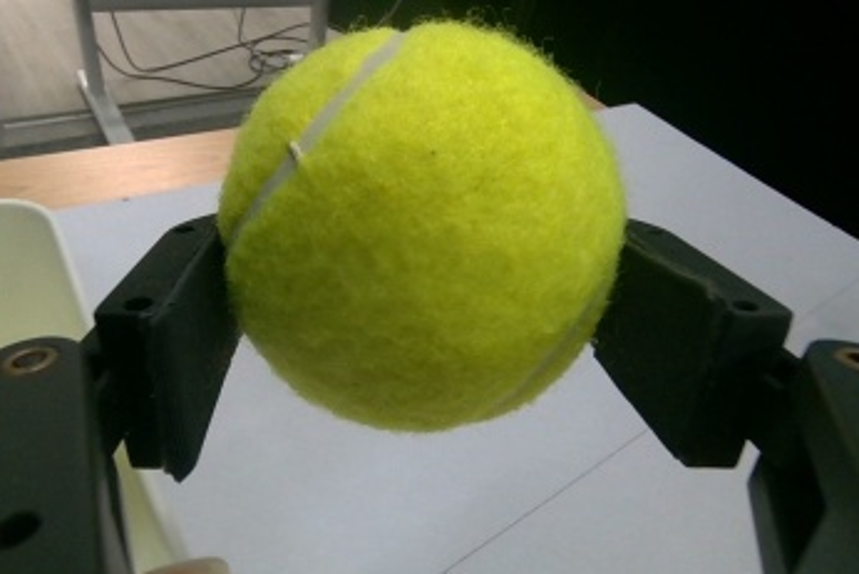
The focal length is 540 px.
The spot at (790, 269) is 0cm above the table.
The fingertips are 17cm off the table.
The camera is 24cm above the table.
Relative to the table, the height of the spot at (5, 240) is 8cm.
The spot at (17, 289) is 6cm above the table.
